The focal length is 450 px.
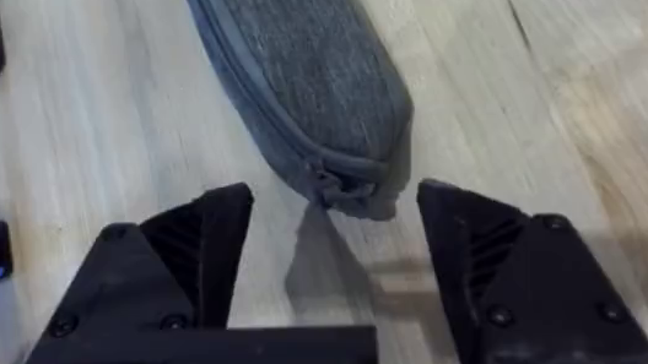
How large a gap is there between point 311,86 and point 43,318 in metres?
0.304

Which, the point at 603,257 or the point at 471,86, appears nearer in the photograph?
the point at 603,257

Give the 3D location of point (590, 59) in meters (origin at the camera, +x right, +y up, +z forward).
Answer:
(0.126, 0.058, 0.207)

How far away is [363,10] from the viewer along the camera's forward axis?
0.251m

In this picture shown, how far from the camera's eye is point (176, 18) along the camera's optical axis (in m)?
0.314

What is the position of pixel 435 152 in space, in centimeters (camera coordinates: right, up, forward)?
(5.9, 1.6, 23.6)

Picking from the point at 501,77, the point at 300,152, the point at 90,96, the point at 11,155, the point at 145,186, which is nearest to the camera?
the point at 300,152

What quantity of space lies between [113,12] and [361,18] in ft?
0.704

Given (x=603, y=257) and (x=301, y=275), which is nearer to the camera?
(x=603, y=257)

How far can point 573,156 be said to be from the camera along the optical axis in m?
0.209

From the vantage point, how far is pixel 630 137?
200mm

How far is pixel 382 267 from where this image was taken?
24.5 centimetres

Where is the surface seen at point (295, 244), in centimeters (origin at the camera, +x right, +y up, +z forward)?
(-1.7, -3.7, 26.8)

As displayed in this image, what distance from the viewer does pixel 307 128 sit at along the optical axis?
0.189m

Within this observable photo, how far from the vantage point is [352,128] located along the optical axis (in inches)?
7.79

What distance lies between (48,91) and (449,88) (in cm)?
32.0

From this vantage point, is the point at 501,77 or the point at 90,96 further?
the point at 90,96

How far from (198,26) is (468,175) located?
0.148 metres

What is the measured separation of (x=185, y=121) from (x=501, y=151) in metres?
0.202

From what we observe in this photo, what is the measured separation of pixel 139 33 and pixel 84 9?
0.067 m

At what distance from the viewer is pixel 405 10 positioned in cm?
24.5

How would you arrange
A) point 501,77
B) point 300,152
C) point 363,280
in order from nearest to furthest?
point 300,152 → point 501,77 → point 363,280

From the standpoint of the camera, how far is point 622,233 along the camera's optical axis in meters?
0.200
